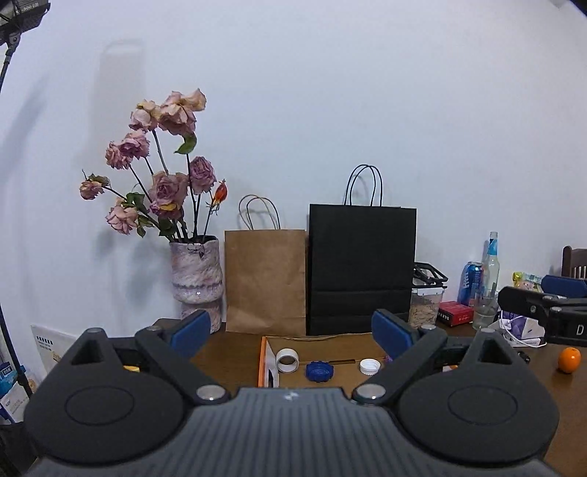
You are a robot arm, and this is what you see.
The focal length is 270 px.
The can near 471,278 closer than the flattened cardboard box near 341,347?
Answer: No
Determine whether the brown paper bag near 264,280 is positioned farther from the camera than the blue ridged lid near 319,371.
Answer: Yes
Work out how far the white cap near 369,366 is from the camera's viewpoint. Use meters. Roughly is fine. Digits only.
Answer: 0.50
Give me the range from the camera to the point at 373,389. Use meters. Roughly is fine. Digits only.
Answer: 0.06
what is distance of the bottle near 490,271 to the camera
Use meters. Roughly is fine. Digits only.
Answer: 0.70
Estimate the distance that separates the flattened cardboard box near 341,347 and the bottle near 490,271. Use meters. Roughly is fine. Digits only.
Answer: 0.57
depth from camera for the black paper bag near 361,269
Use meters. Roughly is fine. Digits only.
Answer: 0.63
